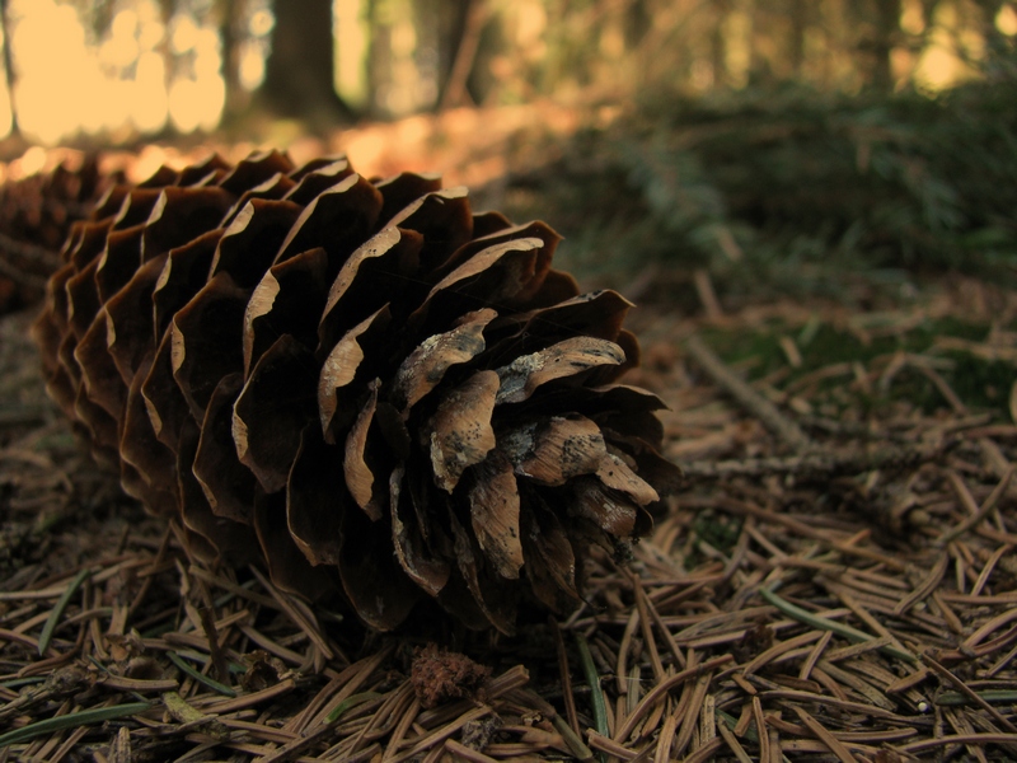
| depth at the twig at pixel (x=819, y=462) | 13 centimeters |
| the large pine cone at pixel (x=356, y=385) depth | 10 centimeters |
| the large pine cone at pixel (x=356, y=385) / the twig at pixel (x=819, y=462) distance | 7 centimeters |
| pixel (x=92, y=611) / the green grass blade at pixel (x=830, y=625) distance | 9 centimeters |
